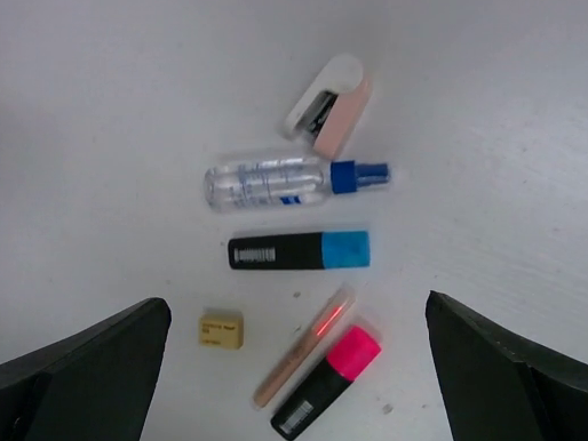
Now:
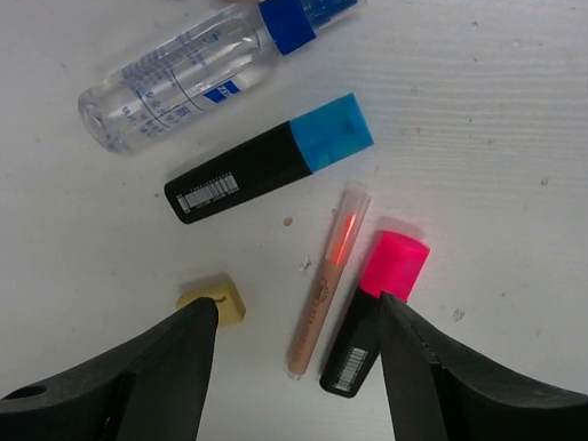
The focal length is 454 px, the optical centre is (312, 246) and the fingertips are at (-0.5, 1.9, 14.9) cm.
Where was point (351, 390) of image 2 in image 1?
[291, 434]
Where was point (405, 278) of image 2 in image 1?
[359, 364]
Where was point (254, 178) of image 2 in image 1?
[287, 258]
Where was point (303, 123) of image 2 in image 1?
[330, 237]
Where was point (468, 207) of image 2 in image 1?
[417, 332]
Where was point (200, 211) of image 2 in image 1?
[244, 265]
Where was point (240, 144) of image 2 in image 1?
[288, 234]
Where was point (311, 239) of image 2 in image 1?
[307, 312]
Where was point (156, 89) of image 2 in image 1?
[253, 183]
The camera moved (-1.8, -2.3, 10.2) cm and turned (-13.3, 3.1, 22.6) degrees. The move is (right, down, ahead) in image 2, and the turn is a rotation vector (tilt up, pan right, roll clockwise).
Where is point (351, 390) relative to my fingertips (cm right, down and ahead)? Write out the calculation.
In image 1: (291, 434)
Lens distortion: small
Corrected for the turn = (291, 434) rotated by (13.3, -3.1, -22.6) degrees = (318, 321)
Shift in y = 321 - 390 = -69 px
Pixels from centre = 321 - 246 = 75 px
Depth = (focal length * move down - pixels from centre * move ahead) / shift = (454 * (-2.3) - 75 * 10.2) / (-69) = (-1044.2 - 765) / (-69) = -1809.2 / (-69) = 26.2 cm
Right of the camera = (x - centre x) * depth / focal length = (351 - 312) * 26.2 / 454 = 2.3 cm
Down from the camera = (y - centre y) * depth / focal length = (390 - 246) * 26.2 / 454 = 8.3 cm
Offset = (right, down, depth) - fingertips = (2.3, 8.3, 26.2) - (-0.5, 1.9, 14.9) = (2.8, 6.4, 11.3) cm
Between the fingers? no
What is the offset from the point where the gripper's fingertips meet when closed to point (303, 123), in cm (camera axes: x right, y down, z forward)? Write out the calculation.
In image 1: (330, 237)
Lens distortion: small
Corrected for the turn = (330, 237) rotated by (13.3, -3.1, -22.6) degrees = (280, 130)
Shift in x = 280 - 303 = -23 px
Pixels from centre = 280 - 312 = -32 px
Depth = (focal length * move right - pixels from centre * move ahead) / shift = (454 * (-1.8) - (-32) * 10.2) / (-23) = (-817.2 - (-326.4)) / (-23) = -490.8 / (-23) = 21.3 cm
Right of the camera = (x - centre x) * depth / focal length = (303 - 312) * 21.3 / 454 = -0.4 cm
Down from the camera = (y - centre y) * depth / focal length = (123 - 246) * 21.3 / 454 = -5.8 cm
Offset = (right, down, depth) - fingertips = (-0.4, -5.8, 21.3) - (-0.5, 1.9, 14.9) = (0.1, -7.7, 6.4) cm
Between the fingers? no
